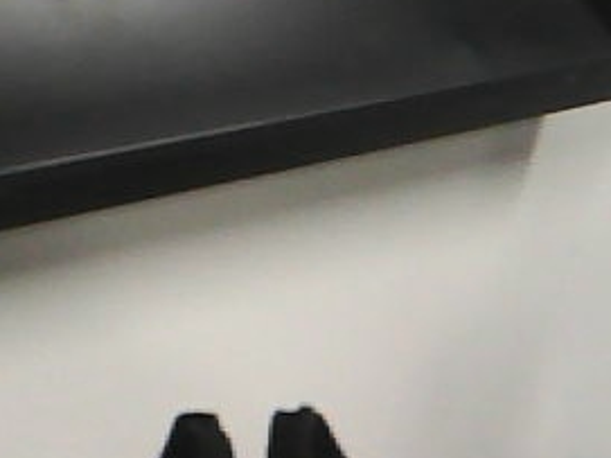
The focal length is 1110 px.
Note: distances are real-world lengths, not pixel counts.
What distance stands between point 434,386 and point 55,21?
0.299m

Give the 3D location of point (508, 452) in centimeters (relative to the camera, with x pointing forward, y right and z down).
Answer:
(62.6, 11.1, 12.2)

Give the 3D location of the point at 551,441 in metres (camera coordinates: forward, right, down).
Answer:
(0.643, 0.138, 0.119)

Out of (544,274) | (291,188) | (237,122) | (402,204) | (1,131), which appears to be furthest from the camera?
(544,274)

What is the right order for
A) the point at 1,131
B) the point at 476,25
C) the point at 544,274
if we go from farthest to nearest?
the point at 544,274, the point at 476,25, the point at 1,131

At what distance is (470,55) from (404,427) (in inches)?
8.43

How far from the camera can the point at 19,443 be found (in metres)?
0.453

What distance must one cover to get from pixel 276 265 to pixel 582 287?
20.4cm

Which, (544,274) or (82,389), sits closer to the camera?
(82,389)

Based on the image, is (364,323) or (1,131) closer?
(1,131)

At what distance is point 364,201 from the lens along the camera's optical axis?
516 millimetres

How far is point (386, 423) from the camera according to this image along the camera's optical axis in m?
0.567

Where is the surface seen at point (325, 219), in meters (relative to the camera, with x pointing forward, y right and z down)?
(0.507, 0.009, -0.004)

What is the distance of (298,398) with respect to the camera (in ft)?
1.737

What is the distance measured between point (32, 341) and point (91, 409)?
0.044 meters

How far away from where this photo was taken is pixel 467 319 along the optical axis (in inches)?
22.69

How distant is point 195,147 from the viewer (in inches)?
15.02

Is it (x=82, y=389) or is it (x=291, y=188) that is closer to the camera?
(x=82, y=389)

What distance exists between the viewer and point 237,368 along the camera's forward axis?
0.504 m

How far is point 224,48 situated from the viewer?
1.301 feet

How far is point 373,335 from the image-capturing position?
544 mm

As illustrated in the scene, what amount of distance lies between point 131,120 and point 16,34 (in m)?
0.047

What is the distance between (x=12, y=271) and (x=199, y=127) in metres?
0.102
